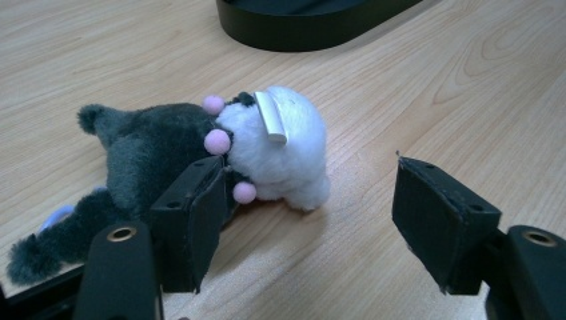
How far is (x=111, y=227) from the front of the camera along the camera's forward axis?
0.226 feet

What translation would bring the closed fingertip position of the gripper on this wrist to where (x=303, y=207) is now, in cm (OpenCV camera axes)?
(0.0, 1.5, 2.7)

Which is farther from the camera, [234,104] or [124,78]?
[124,78]

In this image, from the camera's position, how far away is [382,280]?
0.128 m

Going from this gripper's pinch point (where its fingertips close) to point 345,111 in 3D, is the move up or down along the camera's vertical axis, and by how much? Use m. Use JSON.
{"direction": "up", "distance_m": 0.041}

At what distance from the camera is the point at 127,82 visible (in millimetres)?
227

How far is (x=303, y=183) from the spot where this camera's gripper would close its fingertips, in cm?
1.5

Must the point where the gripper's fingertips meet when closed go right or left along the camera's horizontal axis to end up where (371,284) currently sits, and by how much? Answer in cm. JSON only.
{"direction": "right", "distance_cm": 2.9}

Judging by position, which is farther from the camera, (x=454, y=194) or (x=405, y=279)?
(x=405, y=279)

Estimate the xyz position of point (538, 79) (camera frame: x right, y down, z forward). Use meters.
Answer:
(0.186, -0.059, 0.209)

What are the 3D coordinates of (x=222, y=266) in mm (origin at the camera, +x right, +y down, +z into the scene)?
(-28, 49, 135)

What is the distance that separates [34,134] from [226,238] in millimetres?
159

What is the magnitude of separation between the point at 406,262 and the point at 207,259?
0.096 m

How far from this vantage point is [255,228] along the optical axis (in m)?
0.146

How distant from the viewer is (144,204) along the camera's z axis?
0.369 ft

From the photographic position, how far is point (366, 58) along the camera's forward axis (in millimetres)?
235

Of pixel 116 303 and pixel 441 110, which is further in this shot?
pixel 441 110

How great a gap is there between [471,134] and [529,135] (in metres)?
0.034

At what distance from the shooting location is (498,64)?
222 mm

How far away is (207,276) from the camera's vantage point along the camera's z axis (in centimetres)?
13.2

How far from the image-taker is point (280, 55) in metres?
0.242

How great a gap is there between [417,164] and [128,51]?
26.3 centimetres

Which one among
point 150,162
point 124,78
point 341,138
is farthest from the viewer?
point 124,78

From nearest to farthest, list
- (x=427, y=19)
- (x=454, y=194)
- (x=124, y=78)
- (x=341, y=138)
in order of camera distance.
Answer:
(x=454, y=194)
(x=341, y=138)
(x=124, y=78)
(x=427, y=19)

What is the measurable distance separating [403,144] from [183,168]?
0.423 feet

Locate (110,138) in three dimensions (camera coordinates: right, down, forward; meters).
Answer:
(-0.087, -0.011, 0.145)

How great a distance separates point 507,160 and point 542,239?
0.127m
